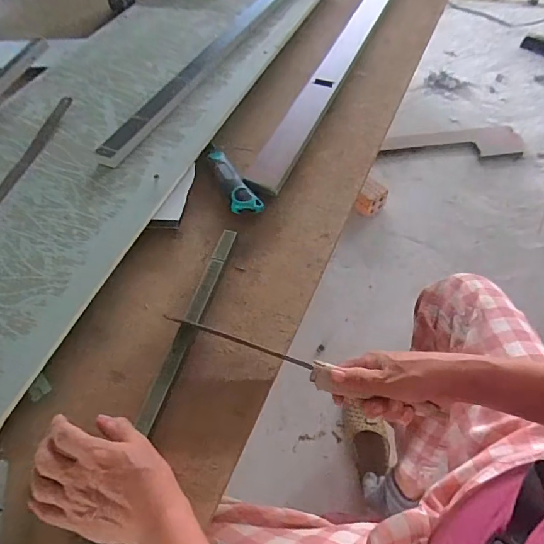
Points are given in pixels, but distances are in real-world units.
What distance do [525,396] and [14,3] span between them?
1.43 meters

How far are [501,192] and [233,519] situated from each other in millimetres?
1363

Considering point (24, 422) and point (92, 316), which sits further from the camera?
point (92, 316)

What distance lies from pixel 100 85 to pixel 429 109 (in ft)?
4.46

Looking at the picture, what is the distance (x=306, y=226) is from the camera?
55.3 cm

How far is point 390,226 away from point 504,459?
0.97m

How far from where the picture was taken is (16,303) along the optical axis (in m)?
0.47

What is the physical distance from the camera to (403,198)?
1360mm

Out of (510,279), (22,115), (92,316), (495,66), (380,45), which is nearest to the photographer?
(92,316)

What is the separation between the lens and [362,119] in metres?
0.68

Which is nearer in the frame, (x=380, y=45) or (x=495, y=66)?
(x=380, y=45)

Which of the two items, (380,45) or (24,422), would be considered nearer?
(24,422)

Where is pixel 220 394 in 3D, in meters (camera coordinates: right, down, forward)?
(-0.052, 0.124, 0.426)

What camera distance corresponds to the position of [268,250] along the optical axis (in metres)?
0.53

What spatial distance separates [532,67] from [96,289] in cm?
221.3

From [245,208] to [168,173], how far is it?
121 mm

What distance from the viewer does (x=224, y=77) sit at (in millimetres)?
696

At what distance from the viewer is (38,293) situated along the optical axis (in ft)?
1.56

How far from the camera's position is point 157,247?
0.53m

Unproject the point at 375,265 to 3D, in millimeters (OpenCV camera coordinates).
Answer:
(307, -20, 1246)

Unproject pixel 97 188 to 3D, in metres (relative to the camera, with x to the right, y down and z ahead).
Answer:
(-0.234, -0.112, 0.563)

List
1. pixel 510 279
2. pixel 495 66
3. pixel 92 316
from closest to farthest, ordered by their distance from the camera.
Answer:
pixel 92 316 → pixel 510 279 → pixel 495 66

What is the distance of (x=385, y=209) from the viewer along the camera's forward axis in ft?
4.36
